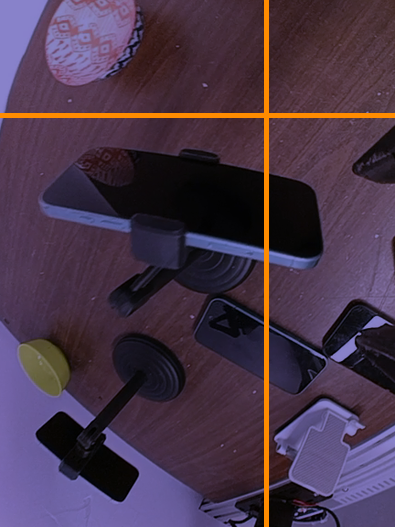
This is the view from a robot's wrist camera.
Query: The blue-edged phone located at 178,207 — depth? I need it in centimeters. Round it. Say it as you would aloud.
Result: Fifteen centimetres.
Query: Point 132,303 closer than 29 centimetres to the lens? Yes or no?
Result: Yes.
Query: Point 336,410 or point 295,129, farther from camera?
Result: Point 336,410.
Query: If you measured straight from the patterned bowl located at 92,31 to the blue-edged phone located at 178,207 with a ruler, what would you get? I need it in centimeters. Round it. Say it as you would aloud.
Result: Twenty-eight centimetres.
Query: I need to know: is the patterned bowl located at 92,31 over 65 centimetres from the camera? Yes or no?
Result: No.
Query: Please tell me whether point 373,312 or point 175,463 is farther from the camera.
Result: Point 175,463.
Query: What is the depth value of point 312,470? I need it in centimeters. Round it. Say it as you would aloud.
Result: Twenty-seven centimetres.
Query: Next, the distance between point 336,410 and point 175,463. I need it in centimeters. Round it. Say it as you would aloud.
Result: Thirty-five centimetres.
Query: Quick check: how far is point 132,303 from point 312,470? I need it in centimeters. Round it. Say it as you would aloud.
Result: Twenty-seven centimetres.
